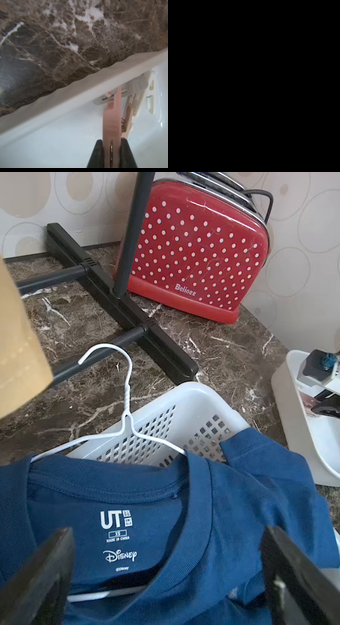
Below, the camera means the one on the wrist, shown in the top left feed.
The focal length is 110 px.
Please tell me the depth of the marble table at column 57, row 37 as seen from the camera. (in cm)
That's 10.7 centimetres.
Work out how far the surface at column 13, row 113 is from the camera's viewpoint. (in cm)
Depth: 11.1 centimetres.
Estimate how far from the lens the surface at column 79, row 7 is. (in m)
0.102 metres from the camera.
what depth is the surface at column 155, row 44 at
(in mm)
Around 120 millimetres.
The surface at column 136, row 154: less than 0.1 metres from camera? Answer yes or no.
no
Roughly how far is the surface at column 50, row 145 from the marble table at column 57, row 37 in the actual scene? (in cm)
10.5 centimetres
